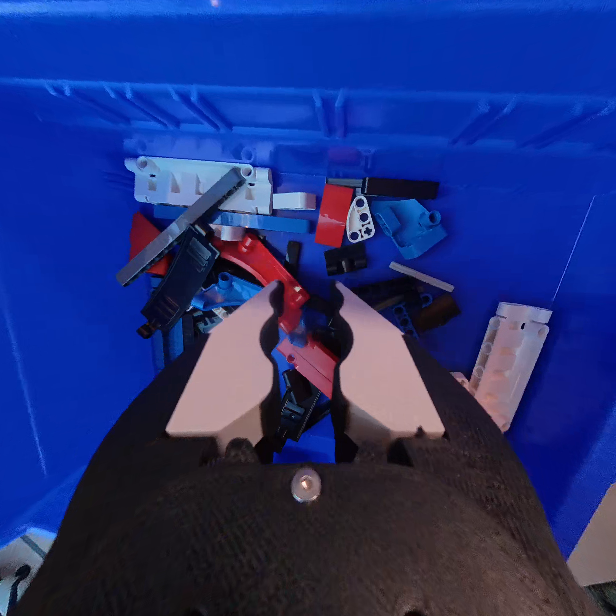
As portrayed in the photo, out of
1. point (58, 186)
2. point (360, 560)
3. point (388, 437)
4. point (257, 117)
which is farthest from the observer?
point (58, 186)

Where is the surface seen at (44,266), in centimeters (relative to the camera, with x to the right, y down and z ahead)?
(-13.0, -2.1, 12.8)

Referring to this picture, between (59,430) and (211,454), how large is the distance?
14.9cm

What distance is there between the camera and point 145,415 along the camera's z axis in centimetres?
6.6

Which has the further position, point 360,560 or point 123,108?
point 123,108

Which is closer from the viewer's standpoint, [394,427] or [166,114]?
[394,427]

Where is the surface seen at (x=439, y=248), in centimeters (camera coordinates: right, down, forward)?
(7.6, -3.4, 15.0)

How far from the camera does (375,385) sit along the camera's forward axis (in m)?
0.07

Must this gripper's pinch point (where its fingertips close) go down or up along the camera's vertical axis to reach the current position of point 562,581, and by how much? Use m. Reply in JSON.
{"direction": "down", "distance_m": 0.059}

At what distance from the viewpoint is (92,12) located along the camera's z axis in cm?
5.8

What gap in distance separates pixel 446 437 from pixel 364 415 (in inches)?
0.78

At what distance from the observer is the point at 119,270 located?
16.6cm

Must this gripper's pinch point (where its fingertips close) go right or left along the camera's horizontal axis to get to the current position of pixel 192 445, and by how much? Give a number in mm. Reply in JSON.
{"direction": "left", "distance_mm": 27}

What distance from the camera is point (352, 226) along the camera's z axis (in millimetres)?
149

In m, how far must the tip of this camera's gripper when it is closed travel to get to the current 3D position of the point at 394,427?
0.10

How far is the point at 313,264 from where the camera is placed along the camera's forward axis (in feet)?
0.54

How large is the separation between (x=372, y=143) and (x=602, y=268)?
5.01 inches

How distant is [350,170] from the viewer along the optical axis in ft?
0.44

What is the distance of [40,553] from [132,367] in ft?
8.51

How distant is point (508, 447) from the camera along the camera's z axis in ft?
0.20

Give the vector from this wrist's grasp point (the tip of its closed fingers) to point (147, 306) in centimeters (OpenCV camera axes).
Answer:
(-10.7, 1.4, 2.0)

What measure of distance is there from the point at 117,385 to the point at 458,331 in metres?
0.23

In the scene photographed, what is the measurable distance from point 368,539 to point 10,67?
16.0cm

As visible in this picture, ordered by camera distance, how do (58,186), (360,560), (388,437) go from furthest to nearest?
1. (58,186)
2. (388,437)
3. (360,560)

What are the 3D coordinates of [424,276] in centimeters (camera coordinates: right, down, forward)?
(6.8, -1.8, 15.0)

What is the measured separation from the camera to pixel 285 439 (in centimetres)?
18.5

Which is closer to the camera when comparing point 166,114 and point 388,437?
point 388,437
